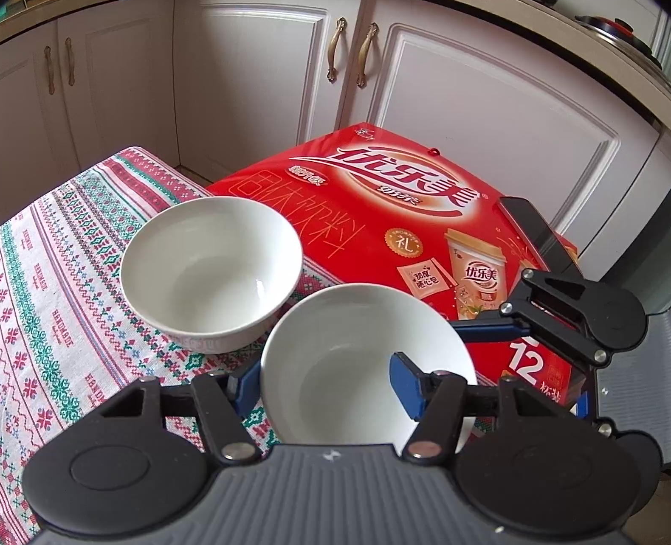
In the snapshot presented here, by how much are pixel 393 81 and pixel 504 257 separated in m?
0.406

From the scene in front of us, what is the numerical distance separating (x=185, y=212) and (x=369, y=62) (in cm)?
52.0

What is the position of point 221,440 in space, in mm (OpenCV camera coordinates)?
(-25, 37, 60)

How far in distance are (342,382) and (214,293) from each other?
0.114 metres

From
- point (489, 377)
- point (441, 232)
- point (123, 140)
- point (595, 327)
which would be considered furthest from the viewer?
point (123, 140)

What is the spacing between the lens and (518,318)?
0.157m

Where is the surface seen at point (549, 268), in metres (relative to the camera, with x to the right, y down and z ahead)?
(0.271, -0.007, 0.334)

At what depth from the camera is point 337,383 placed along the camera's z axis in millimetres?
165

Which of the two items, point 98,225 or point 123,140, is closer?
point 98,225

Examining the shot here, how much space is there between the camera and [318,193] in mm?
334

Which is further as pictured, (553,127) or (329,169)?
(553,127)

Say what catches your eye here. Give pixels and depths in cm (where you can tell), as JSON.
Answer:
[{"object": "dark phone", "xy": [531, 226], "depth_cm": 37.8}, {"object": "red drink box", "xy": [398, 209], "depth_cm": 34.5}, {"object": "patterned tablecloth", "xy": [51, 295]}, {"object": "white bowl", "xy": [335, 363], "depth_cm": 17.0}]

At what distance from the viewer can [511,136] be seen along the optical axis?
46.6 centimetres

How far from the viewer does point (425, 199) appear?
37.2 cm

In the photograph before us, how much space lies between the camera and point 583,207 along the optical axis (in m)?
0.455

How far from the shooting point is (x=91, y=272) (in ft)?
0.674

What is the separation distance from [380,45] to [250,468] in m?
0.650

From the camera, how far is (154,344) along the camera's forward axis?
183 millimetres
